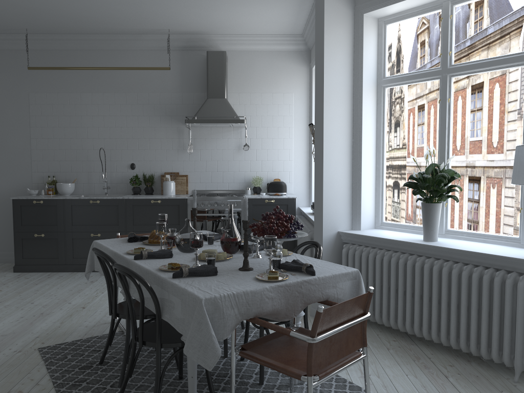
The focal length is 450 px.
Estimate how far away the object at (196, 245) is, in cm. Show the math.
Opposite edges: (196, 232), (196, 267)
Physical size ≈ 21.6 cm
Size in the image = 267 - 232 = 35 px
Depth = focal length × physical size / size in the image = 450 × 21.6 / 35 = 277.7 cm
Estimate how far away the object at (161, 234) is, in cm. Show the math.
Opposite edges: (160, 221), (161, 249)
Physical size ≈ 20.3 cm
Size in the image = √((161 - 160)² + (249 - 221)²) = 28 px
Depth = focal length × physical size / size in the image = 450 × 20.3 / 28 = 326.2 cm
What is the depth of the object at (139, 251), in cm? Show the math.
Opposite edges: (126, 253), (151, 249)
Physical size ≈ 17.9 cm
Size in the image = √((151 - 126)² + (253 - 249)²) = 25 px
Depth = focal length × physical size / size in the image = 450 × 17.9 / 25 = 322.2 cm
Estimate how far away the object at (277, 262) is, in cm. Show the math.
Opposite edges: (278, 252), (274, 270)
Physical size ≈ 11.0 cm
Size in the image = √((278 - 274)² + (270 - 252)²) = 18 px
Depth = focal length × physical size / size in the image = 450 × 11.0 / 18 = 275.0 cm
